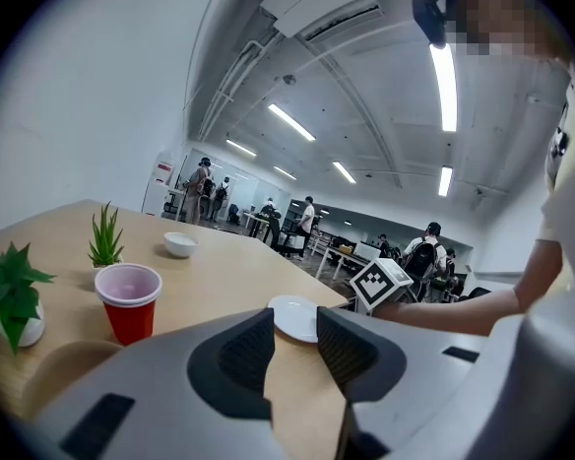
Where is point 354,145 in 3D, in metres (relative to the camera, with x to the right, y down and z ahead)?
(1.871, -2.411, 3.668)

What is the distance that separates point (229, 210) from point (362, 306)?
5.667 meters

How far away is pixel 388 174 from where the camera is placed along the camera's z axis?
4136mm

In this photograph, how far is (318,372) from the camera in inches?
6.48

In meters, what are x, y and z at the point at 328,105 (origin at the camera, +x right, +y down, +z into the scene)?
(0.870, -2.755, 2.693)

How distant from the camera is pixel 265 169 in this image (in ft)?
18.373

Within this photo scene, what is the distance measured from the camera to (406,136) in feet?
7.757

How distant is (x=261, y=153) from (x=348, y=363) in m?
6.295

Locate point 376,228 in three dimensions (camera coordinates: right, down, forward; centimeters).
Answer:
(312.0, -9.3, 473.0)

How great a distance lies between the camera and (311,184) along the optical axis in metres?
5.975

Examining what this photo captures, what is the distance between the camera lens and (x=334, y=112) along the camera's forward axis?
111.41 inches

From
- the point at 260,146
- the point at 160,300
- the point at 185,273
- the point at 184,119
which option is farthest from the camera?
the point at 260,146

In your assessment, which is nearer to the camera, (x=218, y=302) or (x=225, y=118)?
(x=218, y=302)

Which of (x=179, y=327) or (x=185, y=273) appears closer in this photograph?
(x=179, y=327)

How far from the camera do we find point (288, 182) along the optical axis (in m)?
5.979

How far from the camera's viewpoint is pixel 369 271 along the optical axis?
0.741 feet

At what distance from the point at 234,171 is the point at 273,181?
1.508 m

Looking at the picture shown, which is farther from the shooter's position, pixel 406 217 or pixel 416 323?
pixel 406 217

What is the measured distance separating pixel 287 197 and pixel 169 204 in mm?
4087

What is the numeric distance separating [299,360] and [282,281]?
0.294m

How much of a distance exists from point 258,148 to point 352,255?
16.803 ft

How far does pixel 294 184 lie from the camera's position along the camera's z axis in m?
6.073

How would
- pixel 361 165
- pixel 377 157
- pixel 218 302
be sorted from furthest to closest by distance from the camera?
pixel 361 165 > pixel 377 157 > pixel 218 302
